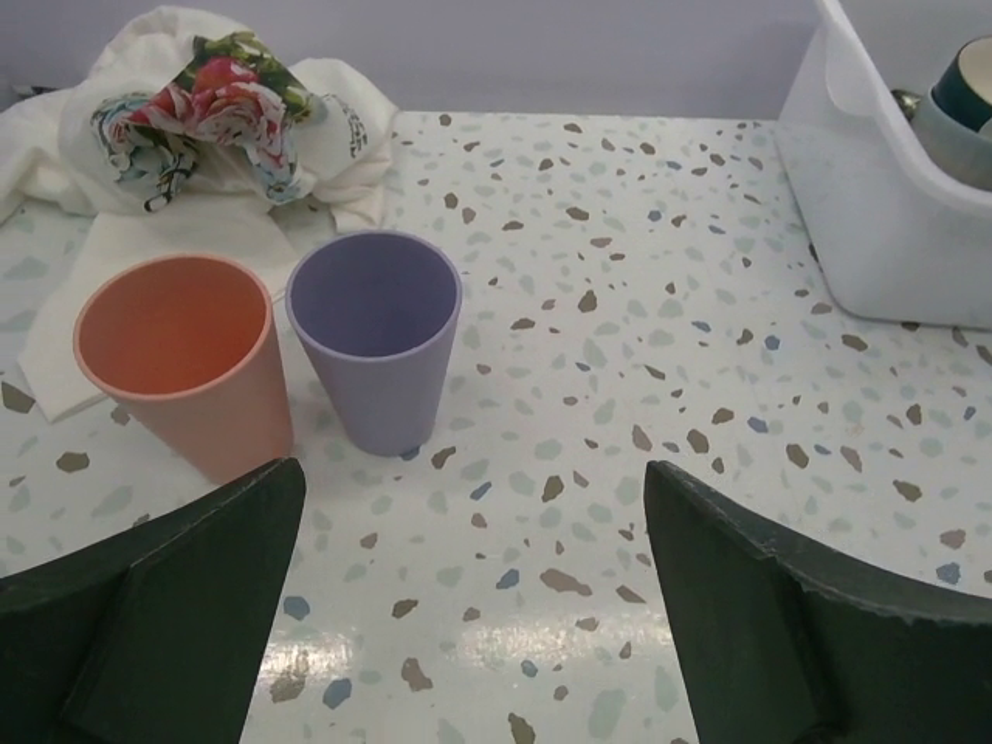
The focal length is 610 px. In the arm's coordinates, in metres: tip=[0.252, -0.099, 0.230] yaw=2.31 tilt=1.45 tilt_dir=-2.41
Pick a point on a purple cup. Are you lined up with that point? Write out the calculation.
Purple cup: at (374, 301)
Going straight down, the gripper lands at: (461, 651)
Offset right in the image ≈ -0.058 m
Offset up in the image ≈ 0.174 m
Image right, in the arm's axes = (cos(yaw), sin(yaw)) = (cos(2.31), sin(2.31)) = (-0.674, 0.739)
Image up, in the arm's axes = (-sin(yaw), cos(yaw)) = (-0.739, -0.674)
Move = offset right * image right + offset up * image up = -0.058 * (-0.674, 0.739) + 0.174 * (-0.739, -0.674) = (-0.089, -0.160) m
New position = tip + move = (0.252, -0.099) + (-0.089, -0.160) = (0.163, -0.259) m
Distance to move = sqrt((-0.089)^2 + (-0.160)^2) = 0.183 m
Lined up (within 0.02 m)? 0.183 >= 0.02, so no
